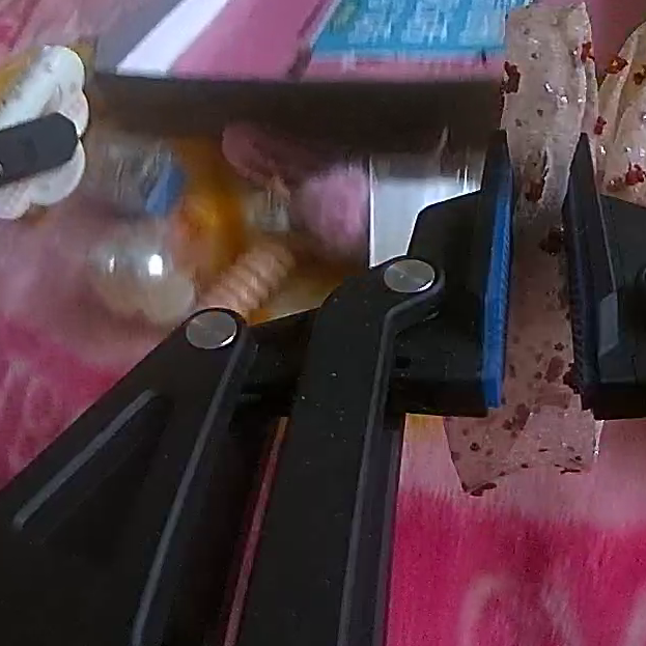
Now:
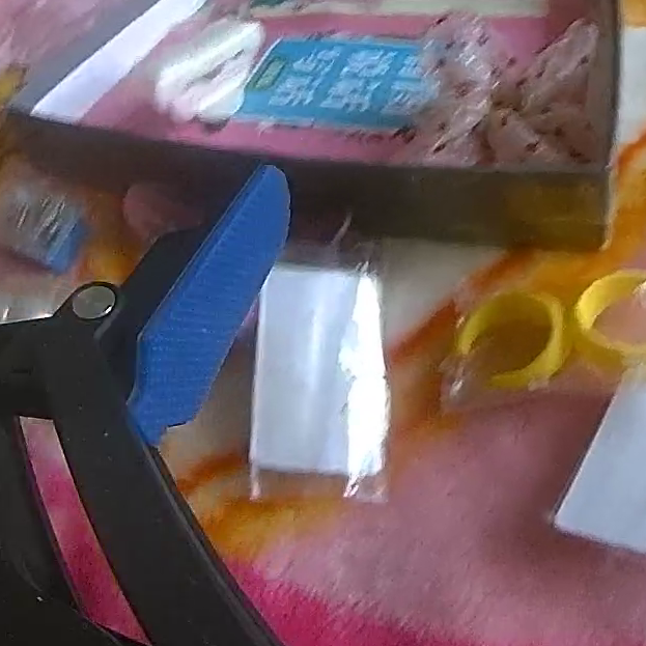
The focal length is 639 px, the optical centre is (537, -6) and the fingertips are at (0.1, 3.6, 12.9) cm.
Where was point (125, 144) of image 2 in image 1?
[215, 90]
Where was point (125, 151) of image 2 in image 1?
[216, 97]
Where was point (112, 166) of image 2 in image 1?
[204, 112]
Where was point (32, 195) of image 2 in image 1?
[125, 150]
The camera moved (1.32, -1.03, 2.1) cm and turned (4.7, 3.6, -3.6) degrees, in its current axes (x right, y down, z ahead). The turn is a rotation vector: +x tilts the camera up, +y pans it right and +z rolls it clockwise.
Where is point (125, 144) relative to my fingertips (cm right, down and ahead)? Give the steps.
Match in image 1: (215, 90)
Lens distortion: too large to triangulate
Depth by eye: about 22.2 cm
Right of the camera: about -17.3 cm
Down from the camera: about 6.3 cm
Offset = (right, down, depth) - fingertips = (-17.3, 6.3, 22.2) - (0.1, 3.6, 12.9) = (-17.4, 2.7, 9.3) cm
Between the fingers? no
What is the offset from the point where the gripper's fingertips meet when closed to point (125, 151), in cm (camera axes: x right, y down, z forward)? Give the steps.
Match in image 1: (216, 97)
Lens distortion: too large to triangulate
Depth by eye: about 22.4 cm
Right of the camera: about -17.5 cm
Down from the camera: about 6.7 cm
Offset = (right, down, depth) - fingertips = (-17.5, 6.7, 22.4) - (0.1, 3.6, 12.9) = (-17.6, 3.1, 9.5) cm
Between the fingers? no
